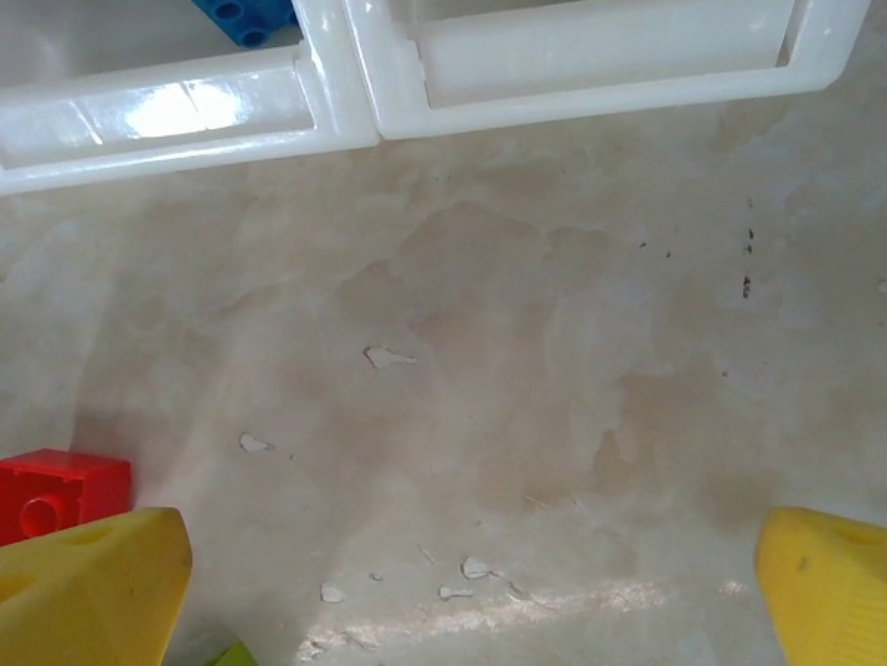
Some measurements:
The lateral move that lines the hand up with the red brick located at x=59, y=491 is 12.5 centimetres left.
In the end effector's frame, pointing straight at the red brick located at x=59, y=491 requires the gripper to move down.
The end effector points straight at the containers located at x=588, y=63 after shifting 2.9 centimetres right and 6.7 centimetres up.
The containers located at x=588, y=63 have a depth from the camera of 14.1 centimetres.
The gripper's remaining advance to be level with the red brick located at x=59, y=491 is 6.5 centimetres.
